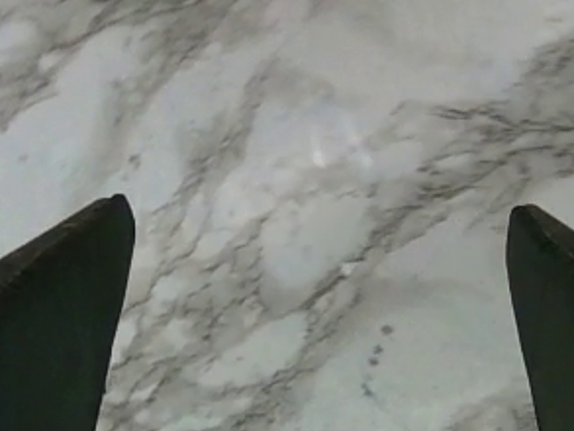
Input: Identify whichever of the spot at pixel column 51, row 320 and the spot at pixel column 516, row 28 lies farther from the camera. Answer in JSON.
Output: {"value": "spot at pixel column 516, row 28"}
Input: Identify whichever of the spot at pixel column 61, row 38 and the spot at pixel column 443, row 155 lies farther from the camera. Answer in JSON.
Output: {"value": "spot at pixel column 61, row 38"}
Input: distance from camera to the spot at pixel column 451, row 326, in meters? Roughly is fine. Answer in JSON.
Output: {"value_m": 0.39}
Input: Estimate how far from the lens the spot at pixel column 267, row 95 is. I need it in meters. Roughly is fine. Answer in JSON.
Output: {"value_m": 0.40}
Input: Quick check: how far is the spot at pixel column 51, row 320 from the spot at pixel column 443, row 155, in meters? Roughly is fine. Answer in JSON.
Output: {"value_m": 0.29}
